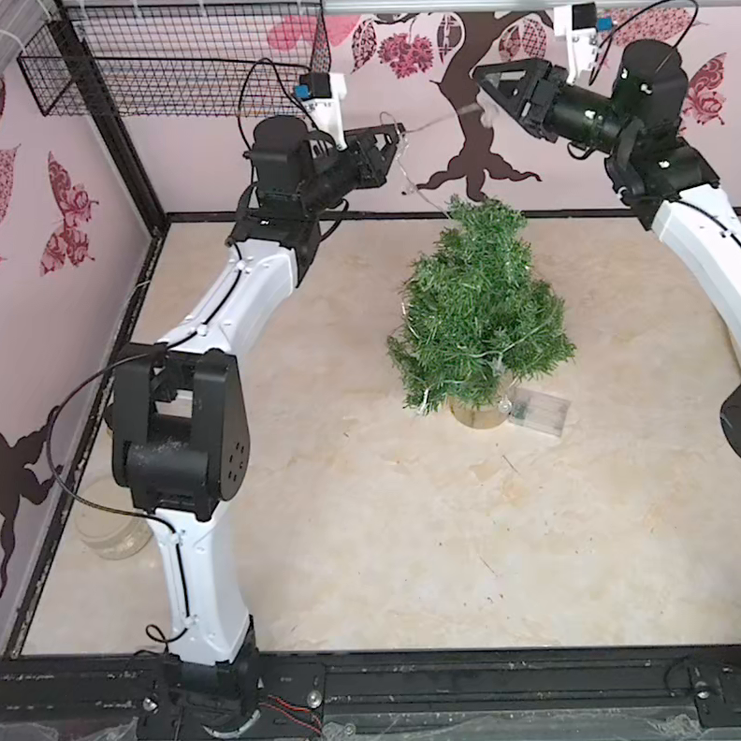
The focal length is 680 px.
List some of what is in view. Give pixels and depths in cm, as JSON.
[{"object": "small green christmas tree", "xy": [473, 322], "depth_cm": 74.8}, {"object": "clear battery box", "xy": [538, 411], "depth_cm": 98.2}]
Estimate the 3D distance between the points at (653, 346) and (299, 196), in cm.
61.5
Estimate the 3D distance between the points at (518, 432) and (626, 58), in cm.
54.2
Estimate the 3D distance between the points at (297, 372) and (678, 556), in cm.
58.8
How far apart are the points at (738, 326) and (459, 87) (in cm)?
65.0
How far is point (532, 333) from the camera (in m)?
0.776
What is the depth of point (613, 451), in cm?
94.8
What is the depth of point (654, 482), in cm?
91.5
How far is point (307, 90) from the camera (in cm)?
78.1
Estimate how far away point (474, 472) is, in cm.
92.8
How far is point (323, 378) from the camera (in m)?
1.029
